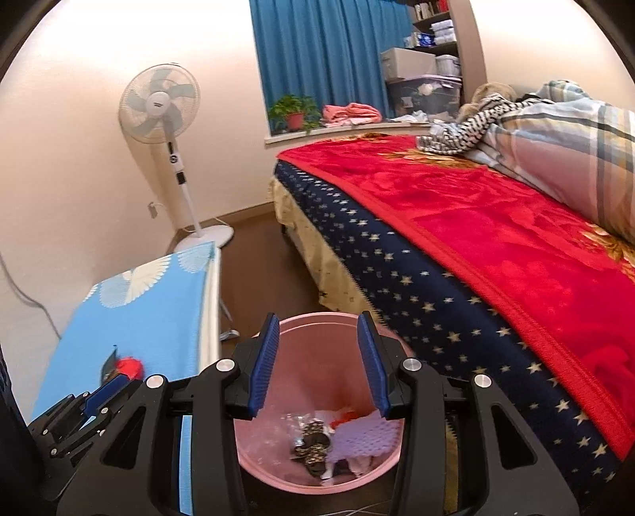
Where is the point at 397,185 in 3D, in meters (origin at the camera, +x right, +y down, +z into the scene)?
(0.128, -0.120, 0.361)

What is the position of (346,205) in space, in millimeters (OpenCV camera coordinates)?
(46, -88, 381)

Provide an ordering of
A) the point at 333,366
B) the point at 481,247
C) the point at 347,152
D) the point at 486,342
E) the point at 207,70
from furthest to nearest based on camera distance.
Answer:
1. the point at 207,70
2. the point at 347,152
3. the point at 333,366
4. the point at 481,247
5. the point at 486,342

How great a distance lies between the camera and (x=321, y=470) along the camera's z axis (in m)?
0.289

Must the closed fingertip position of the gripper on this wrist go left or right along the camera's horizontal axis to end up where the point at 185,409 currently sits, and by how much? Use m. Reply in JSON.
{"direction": "left", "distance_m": 0.045}

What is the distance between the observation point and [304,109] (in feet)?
5.146

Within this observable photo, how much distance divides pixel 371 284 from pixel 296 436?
301 mm

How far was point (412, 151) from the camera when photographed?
2.191 feet

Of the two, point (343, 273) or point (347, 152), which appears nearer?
point (343, 273)

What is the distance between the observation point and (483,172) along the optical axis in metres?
0.418

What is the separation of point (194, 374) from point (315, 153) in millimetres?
718

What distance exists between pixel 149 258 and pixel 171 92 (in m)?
0.833

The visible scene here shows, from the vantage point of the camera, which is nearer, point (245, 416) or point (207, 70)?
point (245, 416)

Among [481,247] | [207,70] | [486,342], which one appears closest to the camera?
[486,342]

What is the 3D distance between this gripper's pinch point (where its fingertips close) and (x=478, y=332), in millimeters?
128

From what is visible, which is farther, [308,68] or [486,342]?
[308,68]

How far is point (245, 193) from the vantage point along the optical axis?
1.512m

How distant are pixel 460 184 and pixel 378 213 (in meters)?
0.176

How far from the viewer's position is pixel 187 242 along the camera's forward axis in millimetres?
1310

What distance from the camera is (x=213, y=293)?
16.60 inches

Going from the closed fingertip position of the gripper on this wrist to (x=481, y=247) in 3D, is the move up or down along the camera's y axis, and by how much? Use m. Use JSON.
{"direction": "up", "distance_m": 0.050}

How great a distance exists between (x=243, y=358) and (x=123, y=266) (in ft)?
3.251

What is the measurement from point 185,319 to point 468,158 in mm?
765

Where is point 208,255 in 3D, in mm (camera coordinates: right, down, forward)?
(-252, -13, 525)

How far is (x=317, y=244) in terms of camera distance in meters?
0.516

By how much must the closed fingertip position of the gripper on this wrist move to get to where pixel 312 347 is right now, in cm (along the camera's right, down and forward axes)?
(-0.9, 9.9, 23.6)

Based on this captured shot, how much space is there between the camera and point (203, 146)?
1.262 m
